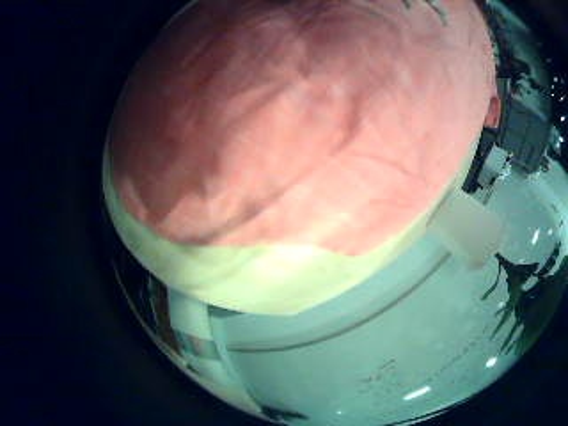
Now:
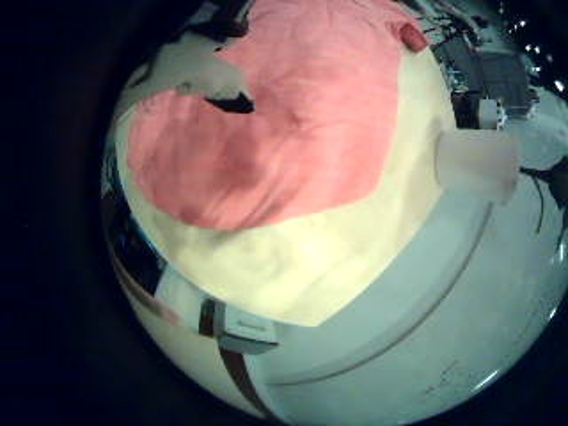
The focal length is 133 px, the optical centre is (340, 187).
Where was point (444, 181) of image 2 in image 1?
[432, 232]
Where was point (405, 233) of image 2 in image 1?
[385, 262]
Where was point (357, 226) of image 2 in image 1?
[356, 266]
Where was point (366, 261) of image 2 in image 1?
[350, 281]
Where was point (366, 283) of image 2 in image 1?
[342, 291]
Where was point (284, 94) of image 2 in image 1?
moved
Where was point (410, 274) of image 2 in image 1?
[373, 276]
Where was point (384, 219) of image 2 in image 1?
[376, 259]
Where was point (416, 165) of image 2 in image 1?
[418, 222]
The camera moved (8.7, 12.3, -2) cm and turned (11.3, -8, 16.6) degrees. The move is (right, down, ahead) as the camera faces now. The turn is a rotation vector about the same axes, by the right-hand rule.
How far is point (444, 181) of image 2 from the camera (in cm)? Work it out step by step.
In image 1: (432, 232)
Lens distortion: too large to triangulate
Depth by eye ≈ 30.0 cm
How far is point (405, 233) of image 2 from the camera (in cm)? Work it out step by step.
In image 1: (385, 262)
Lens distortion: too large to triangulate
Depth by eye ≈ 31.3 cm
